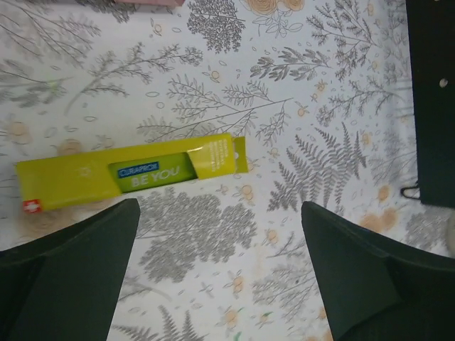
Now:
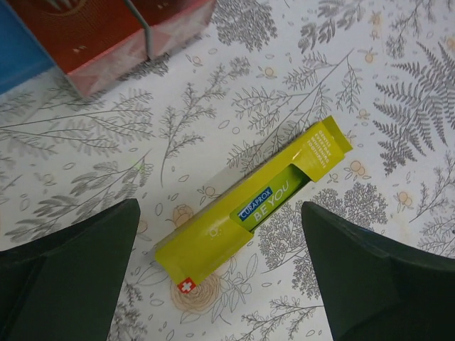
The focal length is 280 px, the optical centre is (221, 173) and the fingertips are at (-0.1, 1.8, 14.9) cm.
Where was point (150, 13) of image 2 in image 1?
out of view
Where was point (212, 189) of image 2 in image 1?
[111, 141]
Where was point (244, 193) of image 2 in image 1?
[131, 154]
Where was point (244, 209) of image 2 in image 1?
[125, 169]
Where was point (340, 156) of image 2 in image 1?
[231, 170]
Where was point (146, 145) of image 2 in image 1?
[70, 71]
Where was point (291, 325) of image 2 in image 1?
[121, 295]
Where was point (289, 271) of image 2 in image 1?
[144, 248]
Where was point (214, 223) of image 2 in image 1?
[89, 164]
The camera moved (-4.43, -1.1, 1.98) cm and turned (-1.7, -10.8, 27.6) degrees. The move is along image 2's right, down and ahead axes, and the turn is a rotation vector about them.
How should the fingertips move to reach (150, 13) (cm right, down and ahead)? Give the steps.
In image 1: out of view, so can't triangulate
Depth ~ 17.2 cm
Right of the camera ~ -4.5 cm
Down from the camera ~ -10.0 cm
Offset = (right, down, depth) - fingertips = (-4.5, -10.0, 17.2) - (-0.1, 1.8, 14.9) = (-4.4, -11.8, 2.3) cm
Between the fingers? no
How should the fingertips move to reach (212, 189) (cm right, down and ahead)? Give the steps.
In image 1: (111, 141)
Lens distortion: small
With the camera's turn undone = (111, 141) rotated by (1.7, 10.8, -27.6) degrees = (162, 175)
Shift in x = 162 - 212 = -50 px
Pixels from centre = 162 - 221 = -59 px
Depth = (focal length * move right - pixels from centre * move ahead) / shift = (280 * (-4.43) - (-59) * 1.98) / (-50) = (-1240.4 - (-116.82)) / (-50) = -1123.58 / (-50) = 22.5 cm
Right of the camera = (x - centre x) * depth / focal length = (212 - 221) * 22.5 / 280 = -0.7 cm
Down from the camera = (y - centre y) * depth / focal length = (189 - 173) * 22.5 / 280 = 1.3 cm
Offset = (right, down, depth) - fingertips = (-0.7, 1.3, 22.5) - (-0.1, 1.8, 14.9) = (-0.6, -0.5, 7.6) cm
Between the fingers? no
